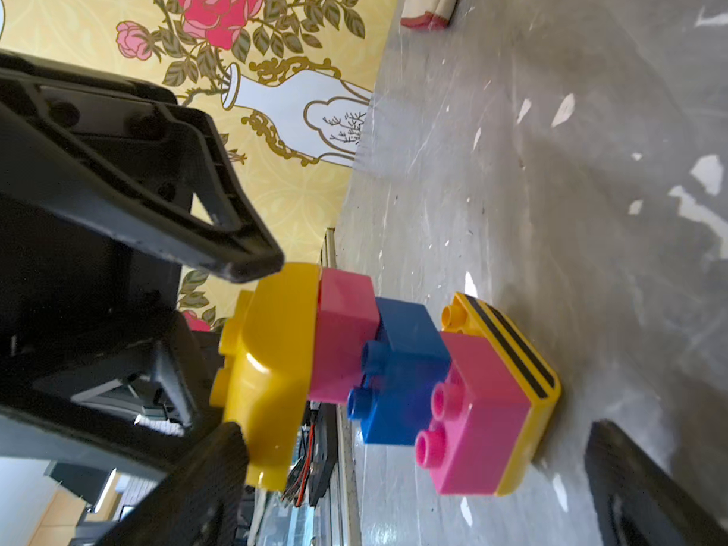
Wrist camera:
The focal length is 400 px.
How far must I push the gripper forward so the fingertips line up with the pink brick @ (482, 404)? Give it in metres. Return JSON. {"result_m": 0.006}
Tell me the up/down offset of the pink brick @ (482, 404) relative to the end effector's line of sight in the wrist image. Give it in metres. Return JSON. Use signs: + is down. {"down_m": -0.005}
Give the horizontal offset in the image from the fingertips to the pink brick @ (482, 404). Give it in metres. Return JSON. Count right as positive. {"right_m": 0.017}
